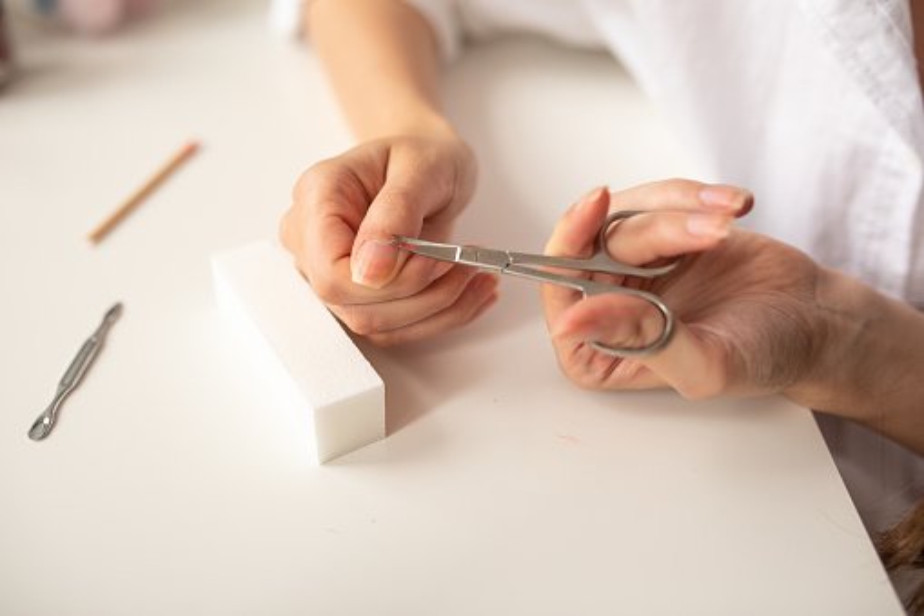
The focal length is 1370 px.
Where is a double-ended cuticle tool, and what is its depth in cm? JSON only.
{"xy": [73, 375], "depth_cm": 45.2}
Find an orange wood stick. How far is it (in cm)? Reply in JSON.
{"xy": [142, 193], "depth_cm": 52.5}
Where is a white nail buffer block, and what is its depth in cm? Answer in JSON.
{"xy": [304, 346], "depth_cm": 44.0}
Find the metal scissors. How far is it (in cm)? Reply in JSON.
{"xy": [563, 262], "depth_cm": 43.3}
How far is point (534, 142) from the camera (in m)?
0.562
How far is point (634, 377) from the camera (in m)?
0.450
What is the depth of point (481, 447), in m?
0.437
